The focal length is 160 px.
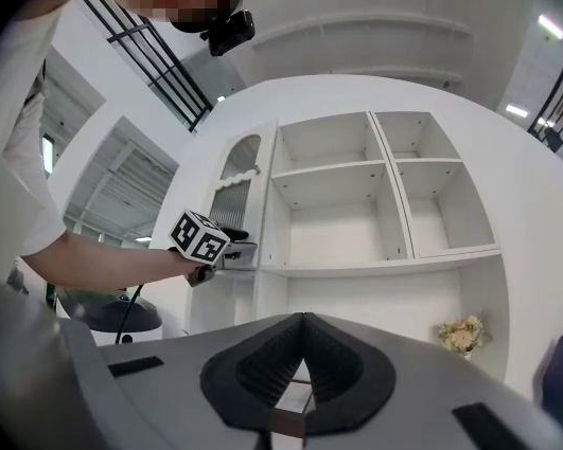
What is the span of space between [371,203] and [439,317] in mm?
536

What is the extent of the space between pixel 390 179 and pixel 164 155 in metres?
1.966

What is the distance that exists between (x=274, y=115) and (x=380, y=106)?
0.860 m

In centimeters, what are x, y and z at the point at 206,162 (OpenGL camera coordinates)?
(-67.5, 55.3, -134.5)

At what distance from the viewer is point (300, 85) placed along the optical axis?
4.708ft

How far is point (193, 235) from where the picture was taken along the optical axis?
26.2 centimetres

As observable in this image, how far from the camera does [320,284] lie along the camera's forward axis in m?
0.593

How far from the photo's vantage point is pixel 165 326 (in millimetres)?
834

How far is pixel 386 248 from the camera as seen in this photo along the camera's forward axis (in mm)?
492

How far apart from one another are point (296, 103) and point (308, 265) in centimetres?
146.9

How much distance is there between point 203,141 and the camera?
1.620 m

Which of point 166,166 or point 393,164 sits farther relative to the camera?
point 166,166

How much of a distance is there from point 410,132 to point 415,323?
83.0cm

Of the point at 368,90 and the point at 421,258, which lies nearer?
the point at 421,258

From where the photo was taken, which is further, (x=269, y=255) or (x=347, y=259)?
(x=347, y=259)

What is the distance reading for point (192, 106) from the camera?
1.886m

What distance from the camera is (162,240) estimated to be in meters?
1.168

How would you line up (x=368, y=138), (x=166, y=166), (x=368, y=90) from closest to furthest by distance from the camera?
(x=368, y=138)
(x=368, y=90)
(x=166, y=166)

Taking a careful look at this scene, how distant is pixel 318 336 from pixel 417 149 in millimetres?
977

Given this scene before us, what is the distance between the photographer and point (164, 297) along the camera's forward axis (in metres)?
0.934

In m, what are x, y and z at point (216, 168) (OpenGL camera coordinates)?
(-0.300, 0.257, -0.708)

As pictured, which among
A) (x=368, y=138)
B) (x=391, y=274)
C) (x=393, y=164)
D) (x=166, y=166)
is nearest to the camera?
(x=393, y=164)

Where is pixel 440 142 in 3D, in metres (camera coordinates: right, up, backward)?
(0.610, 0.343, -0.411)
